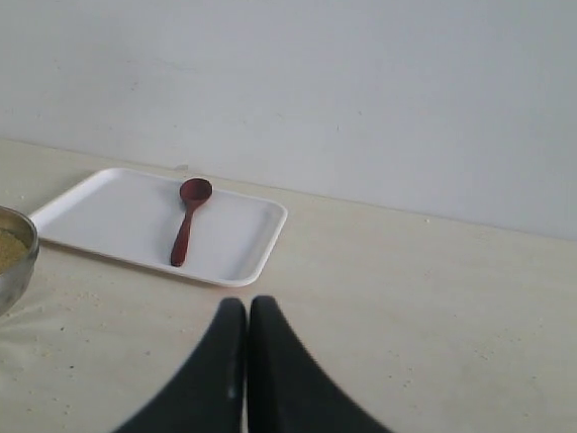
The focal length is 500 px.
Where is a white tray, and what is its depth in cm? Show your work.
Location: (122, 214)
Edge pixels: (55, 199), (270, 249)
Size in pixels = sqrt((270 - 55)^2 + (249 - 199)^2) = 221 px
Real size ≈ 26.1 cm
Distance from the camera = focal length * real size / size in pixels = 500 * 26.1 / 221 = 59.0 cm
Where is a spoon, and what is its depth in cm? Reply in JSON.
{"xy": [196, 190], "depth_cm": 64.7}
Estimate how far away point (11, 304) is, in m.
0.40
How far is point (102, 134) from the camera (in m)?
0.73
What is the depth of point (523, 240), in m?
0.65
